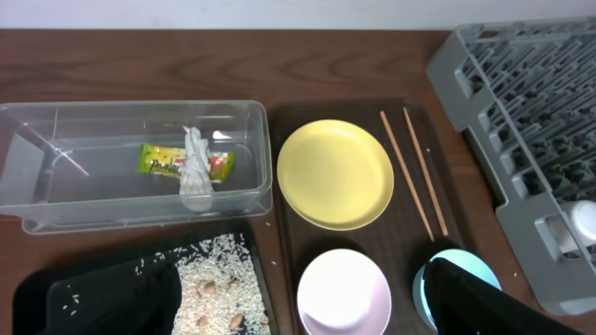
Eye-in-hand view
Prompt: Suppose the left side of the image were blacked out. Would the part of the light blue bowl at pixel <470, 260> be hidden?
Response: no

Prompt: The black tray at pixel <100, 279> sits toward which compass direction, east or west, if this photo was taken with the camera level and looking north?
Response: west

Prompt: If the light blue bowl at pixel <470, 260> were nudged toward the picture's centre line, which way would it travel, left or right?
Response: left

